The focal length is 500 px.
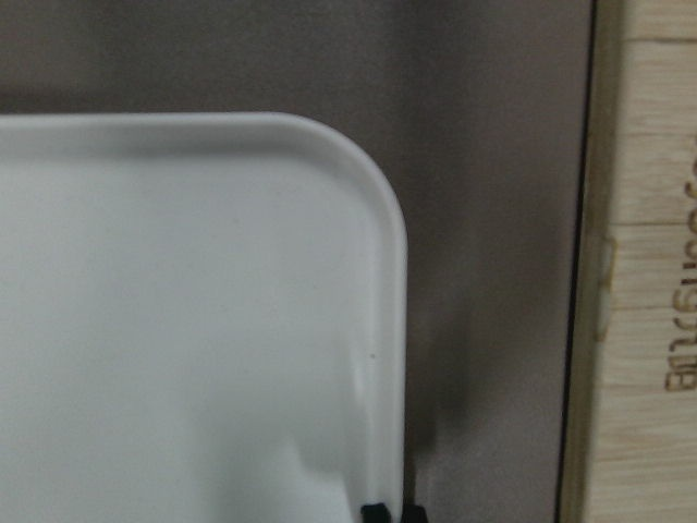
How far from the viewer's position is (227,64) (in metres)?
0.131

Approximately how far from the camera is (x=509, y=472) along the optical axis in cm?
15.9

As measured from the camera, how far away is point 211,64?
130 mm

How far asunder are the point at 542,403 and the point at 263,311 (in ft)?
0.295

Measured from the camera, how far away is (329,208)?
14.0cm

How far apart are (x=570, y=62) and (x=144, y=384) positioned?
0.487 ft

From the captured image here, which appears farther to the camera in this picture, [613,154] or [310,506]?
[310,506]

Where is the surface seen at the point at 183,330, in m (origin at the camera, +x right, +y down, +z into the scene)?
(-0.047, 0.020, 0.142)

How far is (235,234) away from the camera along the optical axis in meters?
0.139

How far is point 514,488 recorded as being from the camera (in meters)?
0.160

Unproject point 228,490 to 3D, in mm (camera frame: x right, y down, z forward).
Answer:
(-37, 70, 151)

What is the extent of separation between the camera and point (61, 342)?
14.0 centimetres

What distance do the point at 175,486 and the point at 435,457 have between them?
7.9 cm

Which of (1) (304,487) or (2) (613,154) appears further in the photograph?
(1) (304,487)

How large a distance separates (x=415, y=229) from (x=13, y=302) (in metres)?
0.113

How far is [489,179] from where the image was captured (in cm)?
14.1

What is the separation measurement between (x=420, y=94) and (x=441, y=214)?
3.3 centimetres

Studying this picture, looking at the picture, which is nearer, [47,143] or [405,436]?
[47,143]

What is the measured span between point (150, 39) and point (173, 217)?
0.045 m

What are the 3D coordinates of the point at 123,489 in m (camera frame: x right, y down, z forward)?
(-0.067, 0.068, 0.149)

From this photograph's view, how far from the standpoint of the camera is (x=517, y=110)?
13.8cm
